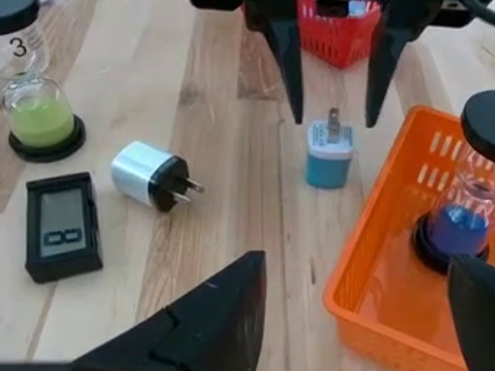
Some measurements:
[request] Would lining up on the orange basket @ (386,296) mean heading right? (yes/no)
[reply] Yes.
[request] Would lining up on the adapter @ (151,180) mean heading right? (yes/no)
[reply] No.
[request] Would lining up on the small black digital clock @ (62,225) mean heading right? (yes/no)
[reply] No.
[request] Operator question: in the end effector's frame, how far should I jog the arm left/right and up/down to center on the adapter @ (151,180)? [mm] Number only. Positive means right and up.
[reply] [-103, -31]
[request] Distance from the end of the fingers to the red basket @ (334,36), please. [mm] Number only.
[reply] 308
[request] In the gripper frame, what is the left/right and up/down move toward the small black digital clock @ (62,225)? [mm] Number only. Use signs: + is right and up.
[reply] [-150, -52]
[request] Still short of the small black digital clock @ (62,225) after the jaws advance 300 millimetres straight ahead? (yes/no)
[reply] No.
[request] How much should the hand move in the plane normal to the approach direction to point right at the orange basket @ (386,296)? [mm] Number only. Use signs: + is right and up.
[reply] [29, -90]
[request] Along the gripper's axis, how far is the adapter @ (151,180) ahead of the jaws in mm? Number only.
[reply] 155
